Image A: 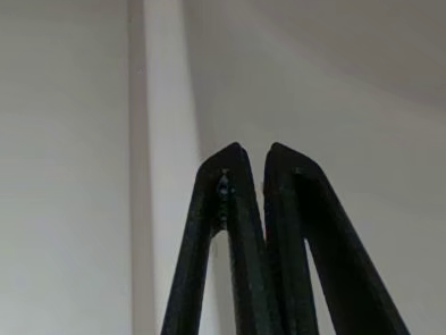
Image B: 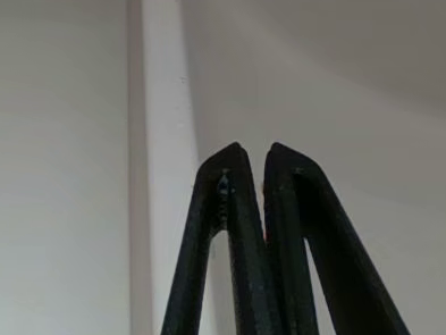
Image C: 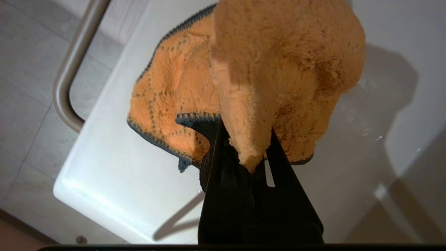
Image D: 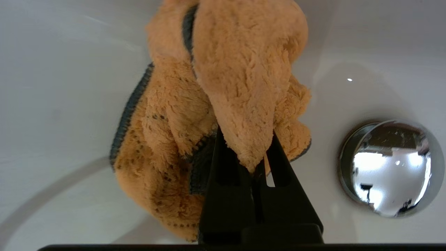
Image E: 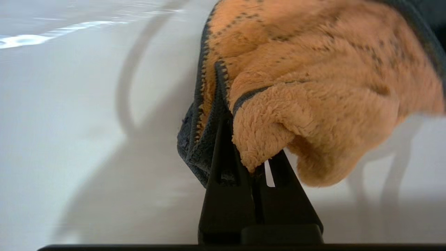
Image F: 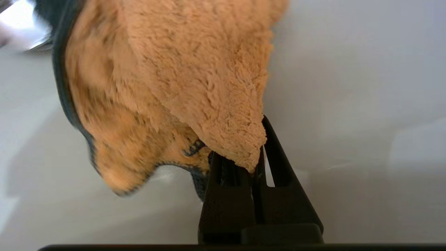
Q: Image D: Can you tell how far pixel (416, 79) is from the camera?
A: about 16.0 cm
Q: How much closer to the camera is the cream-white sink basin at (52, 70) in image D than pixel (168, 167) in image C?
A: 5.1 cm
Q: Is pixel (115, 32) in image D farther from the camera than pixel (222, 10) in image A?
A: no
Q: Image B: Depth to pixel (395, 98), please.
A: about 43.5 cm
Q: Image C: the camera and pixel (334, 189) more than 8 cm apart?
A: yes
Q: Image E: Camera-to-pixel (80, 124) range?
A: about 14.5 cm
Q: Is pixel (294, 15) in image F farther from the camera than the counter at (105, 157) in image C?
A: no
